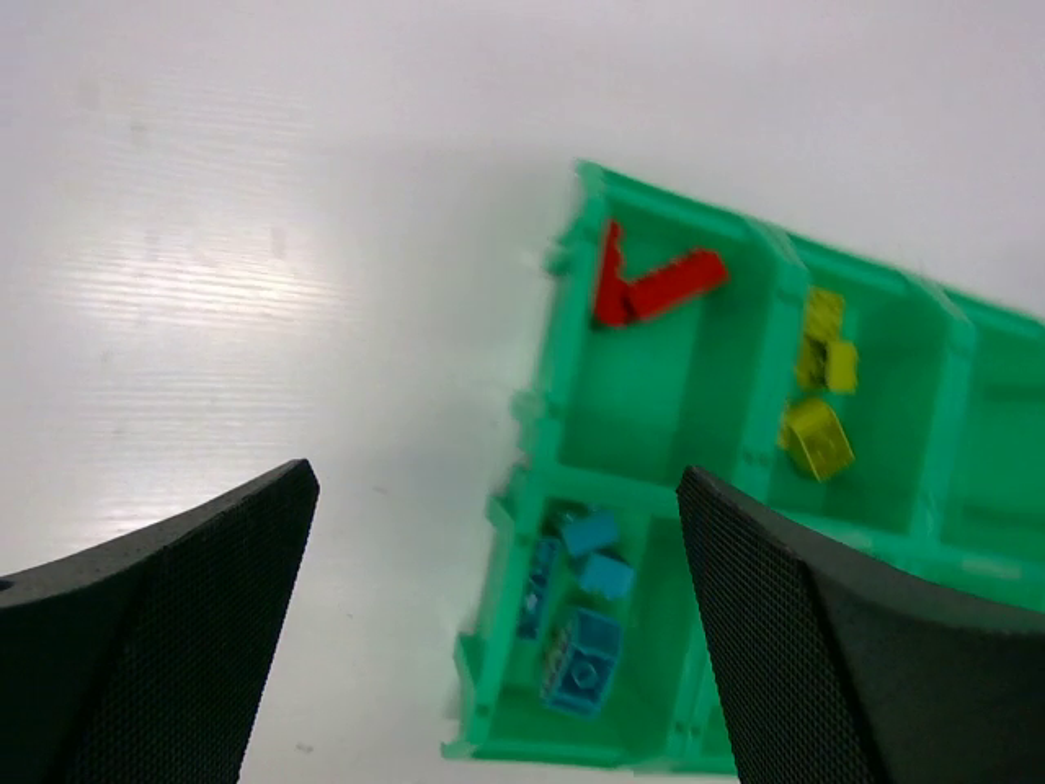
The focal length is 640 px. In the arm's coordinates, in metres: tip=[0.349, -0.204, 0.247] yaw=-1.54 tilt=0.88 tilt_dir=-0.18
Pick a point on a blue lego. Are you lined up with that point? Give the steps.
Blue lego: pixel (585, 652)
Where the gripper would land, going straight down: (414, 414)
Offset right in the picture: about 0.096 m
Offset up in the picture: about -0.136 m
Picture right, in the arm's axes = (cos(yaw), sin(yaw)) = (cos(-1.54), sin(-1.54)) = (0.031, -1.000)
Picture up, in the arm's axes = (-sin(yaw), cos(yaw)) = (1.000, 0.031)
Move = offset right * picture right + offset up * picture up = 0.096 * (0.031, -1.000) + (-0.136) * (1.000, 0.031) = (-0.133, -0.100) m
Goal = tip + move = (0.349, -0.204) + (-0.133, -0.100) = (0.216, -0.304) m
Length of the move = sqrt((-0.133)^2 + (-0.100)^2) = 0.166 m
Lined up (within 0.02 m)? 0.166 >= 0.02, so no
